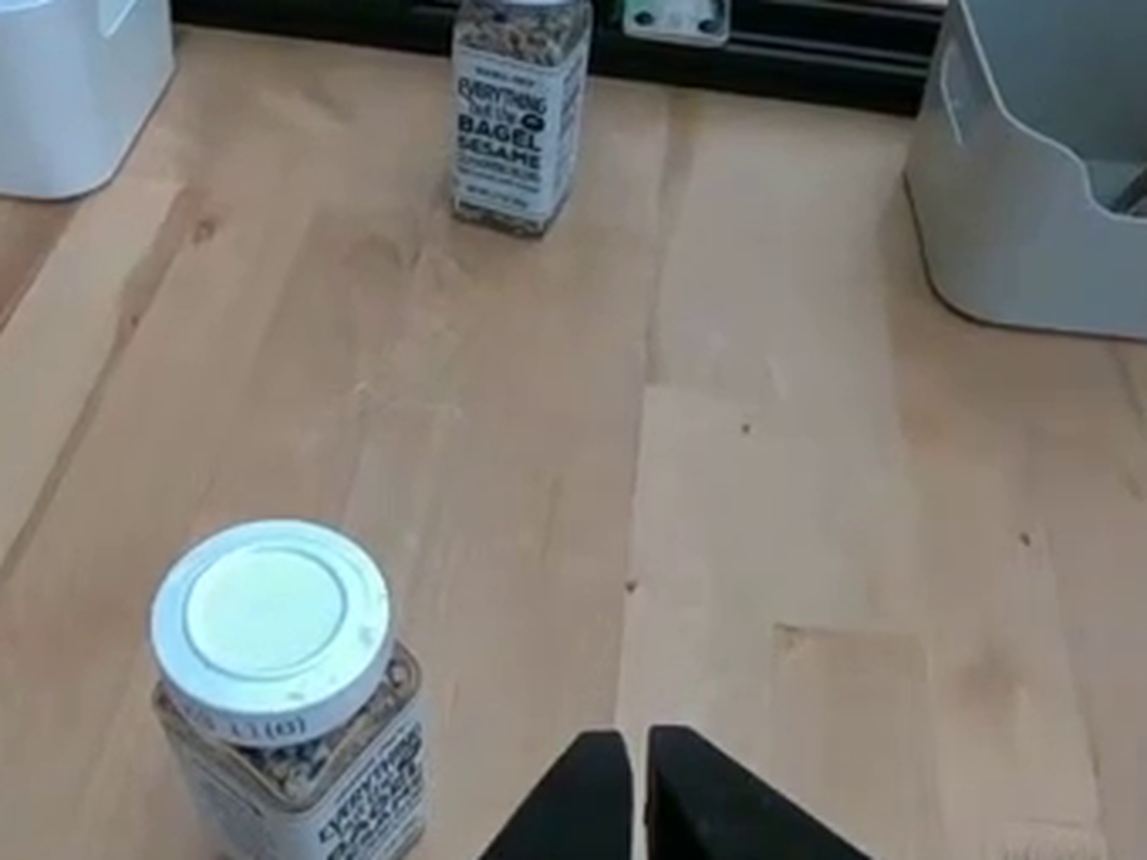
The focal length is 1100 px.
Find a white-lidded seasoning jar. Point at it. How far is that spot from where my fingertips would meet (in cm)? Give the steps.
Where the fingertips would meet: pixel (630, 776), depth ≈ 10.9 cm
White-lidded seasoning jar: pixel (288, 669), depth ≈ 19.7 cm
Forward = object depth - fingertip depth = 19.7 - 10.9 = 8.8 cm
Right of the fingertips ≈ -5.3 cm
Down from the fingertips ≈ -0.4 cm
Total distance = √(forward² + right² + down²) = √(8.8² + (-5.3)² + (-0.4)²) = 10.3 cm
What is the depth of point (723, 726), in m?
0.317
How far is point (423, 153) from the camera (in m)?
0.477
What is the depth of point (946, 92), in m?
0.431
